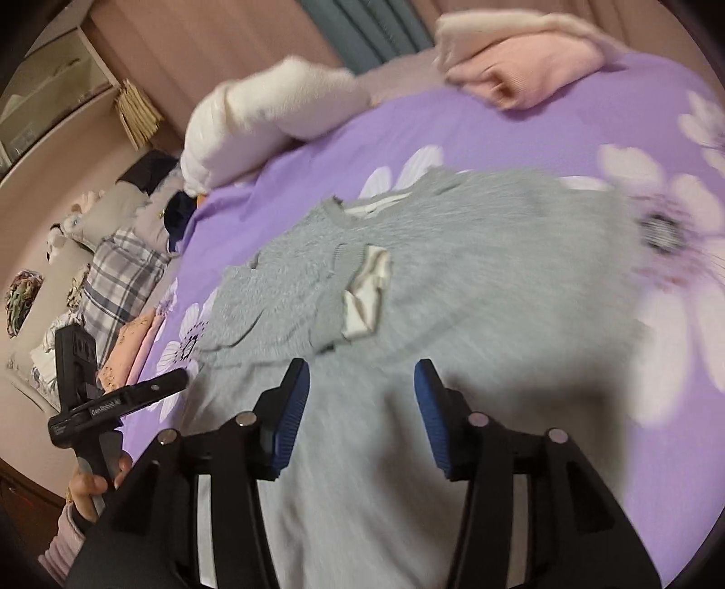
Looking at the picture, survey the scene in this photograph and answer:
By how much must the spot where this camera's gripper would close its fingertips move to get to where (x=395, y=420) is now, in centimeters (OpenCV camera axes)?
(1.9, 3.8, 2.8)

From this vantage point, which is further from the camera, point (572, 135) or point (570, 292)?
point (572, 135)

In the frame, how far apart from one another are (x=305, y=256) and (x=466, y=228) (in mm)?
187

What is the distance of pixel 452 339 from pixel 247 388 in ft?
0.61

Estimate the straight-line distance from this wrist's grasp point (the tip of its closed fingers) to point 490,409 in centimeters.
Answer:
7.2

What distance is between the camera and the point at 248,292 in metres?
0.34

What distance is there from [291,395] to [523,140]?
1.052 ft

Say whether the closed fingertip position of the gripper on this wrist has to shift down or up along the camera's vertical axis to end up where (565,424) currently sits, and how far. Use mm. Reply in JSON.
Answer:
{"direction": "down", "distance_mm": 28}

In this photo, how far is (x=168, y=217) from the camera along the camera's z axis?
0.62 metres

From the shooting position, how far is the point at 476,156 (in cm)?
26.5

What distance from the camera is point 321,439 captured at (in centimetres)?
17.2

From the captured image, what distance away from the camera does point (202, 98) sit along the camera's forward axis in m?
0.99

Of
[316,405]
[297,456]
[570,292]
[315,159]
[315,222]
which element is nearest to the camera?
[570,292]

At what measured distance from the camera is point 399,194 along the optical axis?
0.995 feet

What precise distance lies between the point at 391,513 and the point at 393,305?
5.82 inches

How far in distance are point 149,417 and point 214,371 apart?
0.677 ft

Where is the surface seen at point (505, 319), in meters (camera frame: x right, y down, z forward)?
(0.088, 0.014, 0.157)

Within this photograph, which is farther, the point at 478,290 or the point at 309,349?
the point at 309,349

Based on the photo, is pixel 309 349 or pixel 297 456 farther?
pixel 309 349

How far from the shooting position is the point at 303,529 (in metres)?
0.13

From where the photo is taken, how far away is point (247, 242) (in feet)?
1.51

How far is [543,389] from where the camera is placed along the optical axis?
0.393ft

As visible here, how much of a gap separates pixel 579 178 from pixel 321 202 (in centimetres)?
31.0

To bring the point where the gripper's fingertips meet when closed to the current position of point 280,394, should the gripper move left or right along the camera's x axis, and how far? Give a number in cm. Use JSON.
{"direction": "left", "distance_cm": 3.0}

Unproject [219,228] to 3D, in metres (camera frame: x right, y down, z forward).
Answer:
(-0.302, -0.145, 0.521)

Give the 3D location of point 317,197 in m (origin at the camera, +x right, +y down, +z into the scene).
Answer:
(-0.069, -0.150, 0.398)

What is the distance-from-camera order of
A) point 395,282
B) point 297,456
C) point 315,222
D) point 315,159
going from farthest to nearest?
point 315,159, point 315,222, point 395,282, point 297,456
